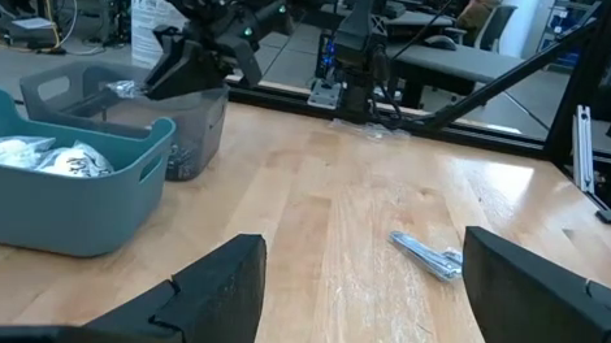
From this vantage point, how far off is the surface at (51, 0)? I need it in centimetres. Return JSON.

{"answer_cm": 381.9}

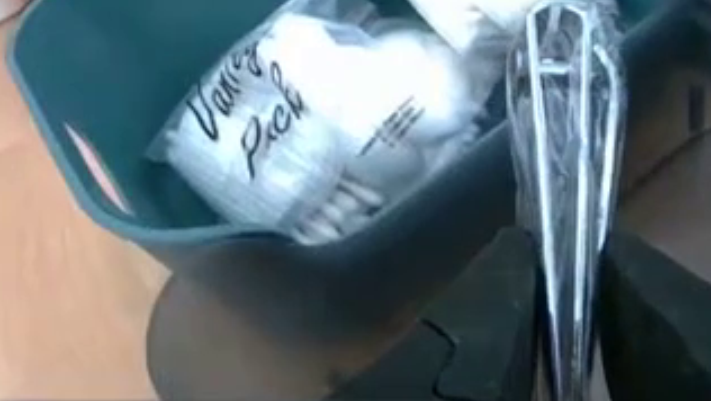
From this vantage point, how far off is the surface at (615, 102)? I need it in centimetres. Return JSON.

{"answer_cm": 10.6}

